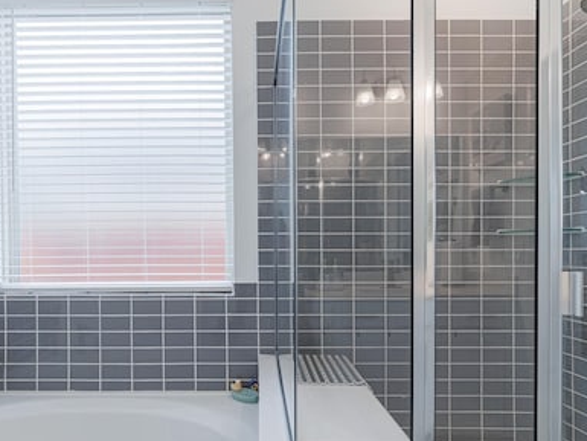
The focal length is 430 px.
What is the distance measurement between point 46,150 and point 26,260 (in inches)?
20.4

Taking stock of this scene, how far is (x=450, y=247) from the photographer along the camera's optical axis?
3.73 feet

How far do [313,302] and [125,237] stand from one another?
1.14 m

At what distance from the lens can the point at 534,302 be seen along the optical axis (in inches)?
43.4

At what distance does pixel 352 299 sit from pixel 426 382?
0.88 feet

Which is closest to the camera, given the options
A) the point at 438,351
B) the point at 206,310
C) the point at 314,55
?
the point at 438,351

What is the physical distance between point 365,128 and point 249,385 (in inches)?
50.0

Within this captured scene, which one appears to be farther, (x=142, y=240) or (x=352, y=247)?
(x=142, y=240)

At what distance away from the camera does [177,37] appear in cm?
202

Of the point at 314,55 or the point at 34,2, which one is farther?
the point at 34,2

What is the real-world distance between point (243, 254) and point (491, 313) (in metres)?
1.05

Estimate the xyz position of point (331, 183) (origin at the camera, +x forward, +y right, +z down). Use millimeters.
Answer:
(1222, 101, -96)

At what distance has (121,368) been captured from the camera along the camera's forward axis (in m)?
1.85

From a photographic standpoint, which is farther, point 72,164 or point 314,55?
point 72,164

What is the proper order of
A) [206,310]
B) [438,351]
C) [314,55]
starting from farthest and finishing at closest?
[206,310]
[314,55]
[438,351]

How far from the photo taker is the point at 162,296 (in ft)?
6.20

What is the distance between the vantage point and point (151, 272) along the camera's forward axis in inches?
76.2

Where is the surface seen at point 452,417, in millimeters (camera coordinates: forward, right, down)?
(1200, 440, 555)

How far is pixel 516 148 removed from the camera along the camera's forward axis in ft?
4.02

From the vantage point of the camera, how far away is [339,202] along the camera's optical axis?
119cm

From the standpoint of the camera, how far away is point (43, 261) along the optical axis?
1890mm

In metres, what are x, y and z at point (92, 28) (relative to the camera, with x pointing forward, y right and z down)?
(2.00, -0.93, -0.88)

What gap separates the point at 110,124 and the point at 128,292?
0.78 m
